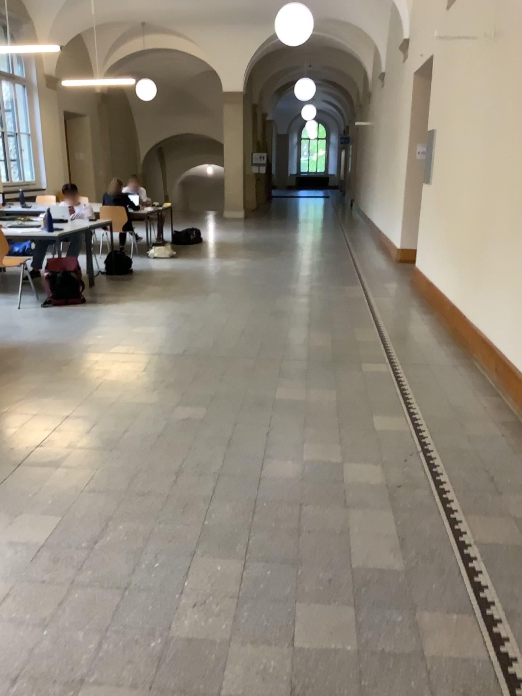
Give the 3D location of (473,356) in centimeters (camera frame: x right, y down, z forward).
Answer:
(165, 12, 449)

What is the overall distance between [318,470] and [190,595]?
105cm

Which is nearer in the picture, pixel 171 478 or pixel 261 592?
pixel 261 592

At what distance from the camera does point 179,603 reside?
6.52ft

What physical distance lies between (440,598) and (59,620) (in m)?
1.30

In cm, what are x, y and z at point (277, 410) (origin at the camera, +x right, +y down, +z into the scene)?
(11, 44, 363)

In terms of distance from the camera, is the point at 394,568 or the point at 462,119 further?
the point at 462,119

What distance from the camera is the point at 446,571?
2172 millimetres

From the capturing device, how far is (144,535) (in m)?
2.36

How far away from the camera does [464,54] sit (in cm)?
469

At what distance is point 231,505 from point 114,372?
1975 millimetres

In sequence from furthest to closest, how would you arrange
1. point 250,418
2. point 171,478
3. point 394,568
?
point 250,418
point 171,478
point 394,568

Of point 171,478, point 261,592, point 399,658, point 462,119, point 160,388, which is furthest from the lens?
point 462,119

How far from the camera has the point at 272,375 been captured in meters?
4.24

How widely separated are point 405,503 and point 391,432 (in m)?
0.74

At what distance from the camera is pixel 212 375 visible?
13.9 ft

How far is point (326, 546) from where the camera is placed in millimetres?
2305

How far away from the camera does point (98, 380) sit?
408 cm

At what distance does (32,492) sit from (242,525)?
3.28ft

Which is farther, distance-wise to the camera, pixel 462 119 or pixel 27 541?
pixel 462 119

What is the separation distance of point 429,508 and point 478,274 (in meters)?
2.62

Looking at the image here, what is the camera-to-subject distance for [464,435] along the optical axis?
3.28m

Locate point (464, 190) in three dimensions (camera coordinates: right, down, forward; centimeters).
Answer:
(173, -127, 489)
